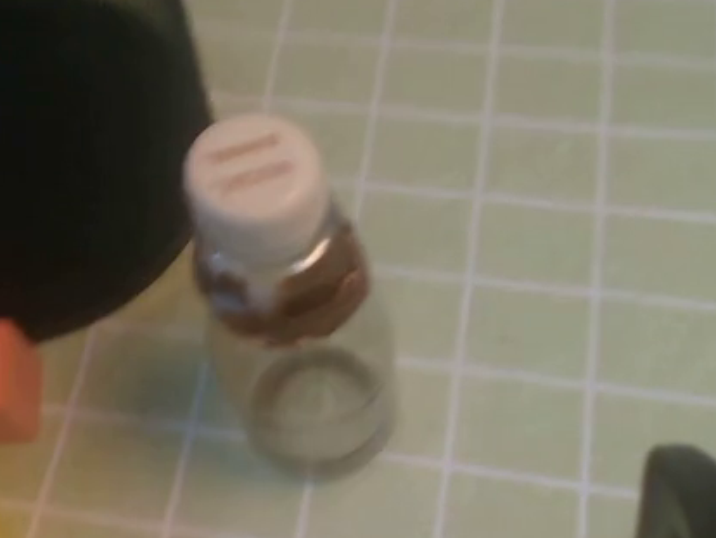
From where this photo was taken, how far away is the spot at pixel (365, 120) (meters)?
approximately 0.463 m
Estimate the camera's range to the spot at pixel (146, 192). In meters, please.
approximately 0.403 m
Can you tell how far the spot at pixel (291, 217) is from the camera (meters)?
approximately 0.246 m
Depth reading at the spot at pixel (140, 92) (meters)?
approximately 0.385 m
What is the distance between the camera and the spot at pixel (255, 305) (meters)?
approximately 0.269 m
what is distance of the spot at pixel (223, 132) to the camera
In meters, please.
approximately 0.254 m
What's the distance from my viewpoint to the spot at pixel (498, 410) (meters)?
approximately 0.390 m
